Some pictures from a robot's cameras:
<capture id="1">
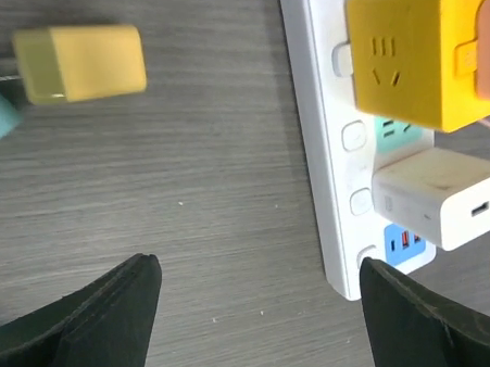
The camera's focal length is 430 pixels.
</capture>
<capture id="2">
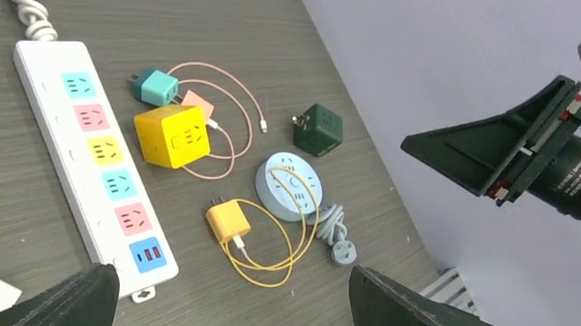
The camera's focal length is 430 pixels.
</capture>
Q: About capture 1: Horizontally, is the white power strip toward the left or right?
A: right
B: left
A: A: right
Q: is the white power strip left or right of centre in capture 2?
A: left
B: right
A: A: left
